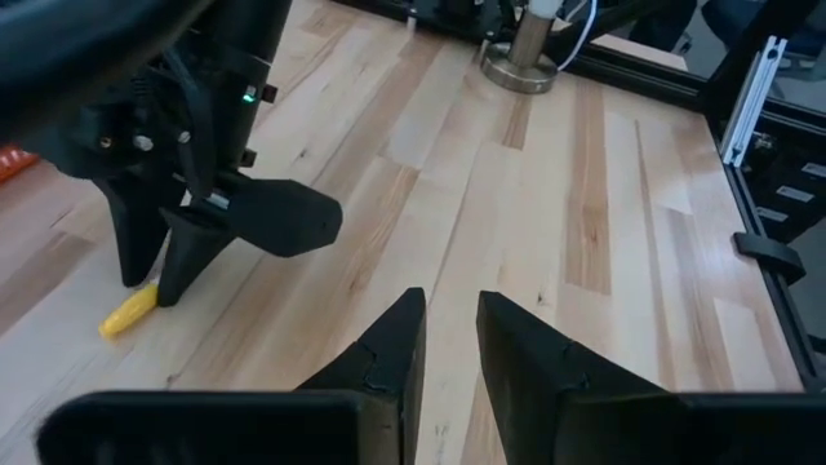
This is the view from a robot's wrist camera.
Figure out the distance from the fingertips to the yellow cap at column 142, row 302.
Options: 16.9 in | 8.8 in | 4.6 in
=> 8.8 in
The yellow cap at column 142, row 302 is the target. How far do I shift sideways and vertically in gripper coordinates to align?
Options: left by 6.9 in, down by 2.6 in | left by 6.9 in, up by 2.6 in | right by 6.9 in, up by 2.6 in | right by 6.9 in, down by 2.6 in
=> left by 6.9 in, down by 2.6 in
